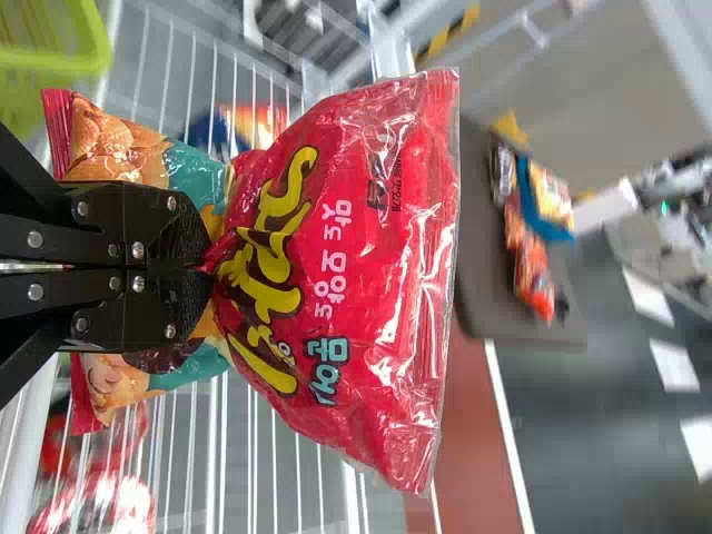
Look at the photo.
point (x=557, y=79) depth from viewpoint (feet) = 4.9
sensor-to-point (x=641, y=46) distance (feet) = 4.4
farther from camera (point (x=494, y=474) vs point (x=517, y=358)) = point (x=517, y=358)
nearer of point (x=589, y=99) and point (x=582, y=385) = point (x=589, y=99)
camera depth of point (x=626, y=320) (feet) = 15.5
